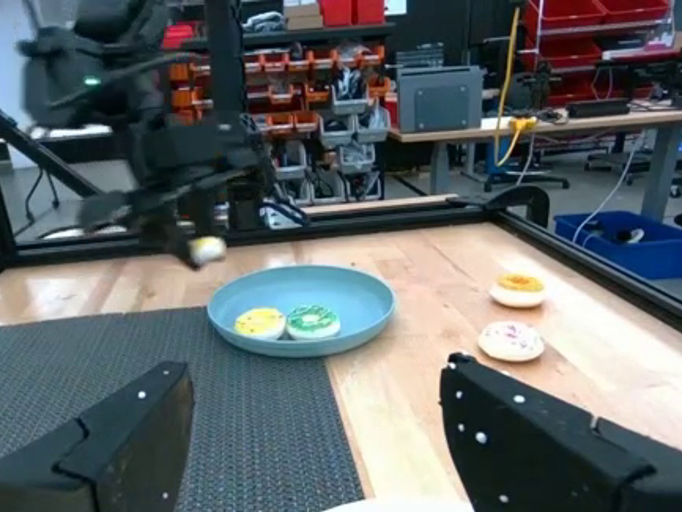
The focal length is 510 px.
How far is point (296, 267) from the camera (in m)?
0.579
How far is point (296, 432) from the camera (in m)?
0.346
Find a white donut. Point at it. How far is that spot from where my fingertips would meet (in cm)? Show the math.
Where the fingertips would meet: at (319, 375), depth ≈ 10.9 cm
White donut: at (511, 341), depth ≈ 41.0 cm
Ahead = object depth − fingertip depth = 41.0 − 10.9 = 30.1 cm
Right of the fingertips ≈ 18.4 cm
Down from the fingertips ≈ 2.4 cm
Total distance = √(ahead² + right² + down²) = √(30.1² + 18.4² + 2.4²) = 35.4 cm
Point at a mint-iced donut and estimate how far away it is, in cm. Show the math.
Location: (312, 322)
Opposite edges: (287, 322), (339, 322)
Span in pixels = 339 − 287 = 52 px
Real span ≈ 4.7 cm
Depth = focal length × real span / span in pixels = 510 × 4.7 / 52 = 46.1 cm
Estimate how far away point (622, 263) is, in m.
2.496
